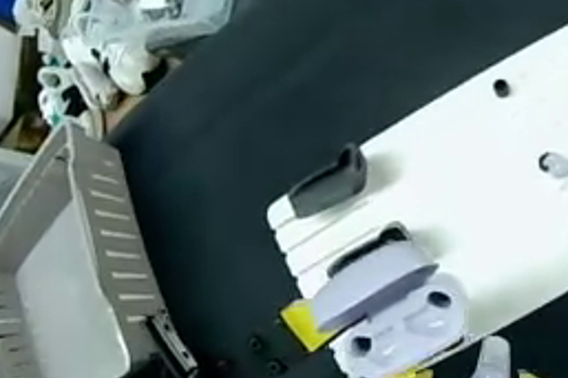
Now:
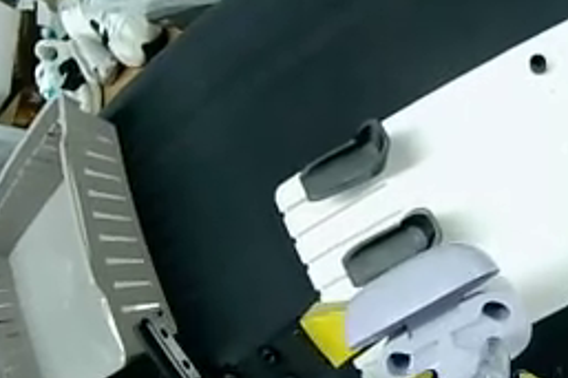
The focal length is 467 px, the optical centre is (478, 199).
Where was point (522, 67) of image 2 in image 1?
[487, 91]
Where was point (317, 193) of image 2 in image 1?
[304, 211]
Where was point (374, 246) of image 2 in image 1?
[354, 257]
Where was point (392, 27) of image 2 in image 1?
[370, 58]
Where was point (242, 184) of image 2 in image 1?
[236, 204]
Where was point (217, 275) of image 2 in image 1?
[215, 288]
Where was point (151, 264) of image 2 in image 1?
[154, 280]
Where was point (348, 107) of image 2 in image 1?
[331, 131]
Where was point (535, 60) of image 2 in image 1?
[499, 85]
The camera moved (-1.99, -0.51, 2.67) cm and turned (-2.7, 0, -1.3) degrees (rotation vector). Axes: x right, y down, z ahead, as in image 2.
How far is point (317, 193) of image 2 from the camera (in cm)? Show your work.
In image 1: (304, 211)
Lens distortion: too large to triangulate
Depth ~ 27.8 cm
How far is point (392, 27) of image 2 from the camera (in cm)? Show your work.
In image 1: (370, 58)
Lens distortion: too large to triangulate
Depth ~ 31.1 cm
